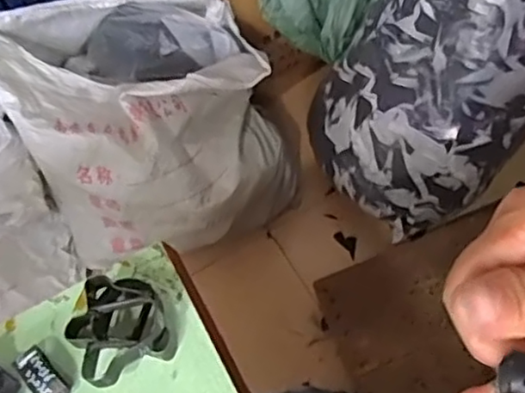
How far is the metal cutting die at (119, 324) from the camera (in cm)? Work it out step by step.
Edges: (88, 278), (126, 365)
Actual size ≈ 11.1 cm
Size in the image = sqrt((126 - 88)^2 + (365 - 278)^2) = 95 px
Focal length ≈ 640 px
Depth = focal length * actual size / size in the image = 640 * 11.1 / 95 = 74.8 cm
